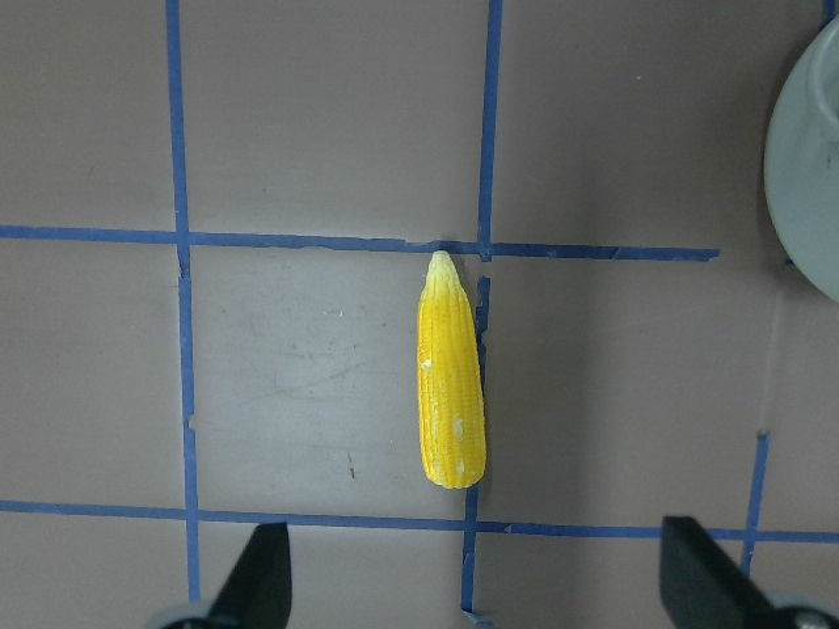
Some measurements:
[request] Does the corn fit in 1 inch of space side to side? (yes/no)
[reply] No
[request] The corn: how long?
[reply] Around 7.2 inches, longest side.
